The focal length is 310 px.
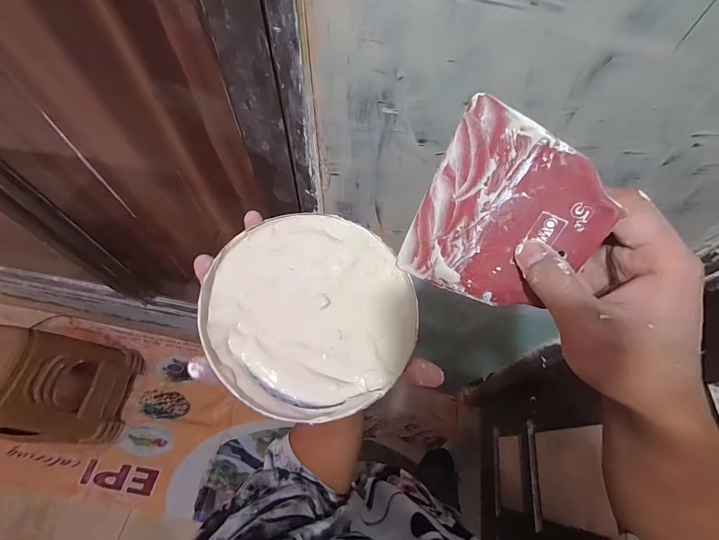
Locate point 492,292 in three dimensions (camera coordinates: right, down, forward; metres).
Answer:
(0.092, 0.016, 0.215)

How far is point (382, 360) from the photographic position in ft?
0.727

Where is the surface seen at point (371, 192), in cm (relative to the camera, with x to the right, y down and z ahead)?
(1.8, -11.9, 48.2)

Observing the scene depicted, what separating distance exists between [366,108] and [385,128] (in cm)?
3.3

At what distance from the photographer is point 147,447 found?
1.269 m

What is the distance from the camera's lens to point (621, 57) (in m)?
0.282

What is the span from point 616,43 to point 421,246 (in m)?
0.259

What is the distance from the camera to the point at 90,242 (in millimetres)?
898

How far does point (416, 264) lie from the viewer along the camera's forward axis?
0.782 feet

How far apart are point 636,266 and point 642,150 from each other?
0.909 feet

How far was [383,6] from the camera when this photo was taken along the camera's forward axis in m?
0.284

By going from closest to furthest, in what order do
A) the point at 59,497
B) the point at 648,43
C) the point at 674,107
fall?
the point at 648,43 → the point at 674,107 → the point at 59,497

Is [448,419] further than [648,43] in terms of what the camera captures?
Yes

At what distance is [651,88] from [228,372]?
443 millimetres

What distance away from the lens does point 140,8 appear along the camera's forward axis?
55.3 cm

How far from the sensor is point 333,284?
0.777 ft

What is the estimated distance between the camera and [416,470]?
119.3 cm

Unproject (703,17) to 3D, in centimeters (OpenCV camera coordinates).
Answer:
(27.5, -20.2, 24.9)

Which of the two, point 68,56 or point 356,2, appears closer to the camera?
point 356,2

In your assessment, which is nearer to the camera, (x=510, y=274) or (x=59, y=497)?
(x=510, y=274)

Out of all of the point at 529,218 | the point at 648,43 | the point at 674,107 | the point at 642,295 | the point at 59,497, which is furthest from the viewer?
the point at 59,497

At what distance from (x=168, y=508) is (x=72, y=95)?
139.7 cm

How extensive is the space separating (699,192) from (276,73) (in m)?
0.525
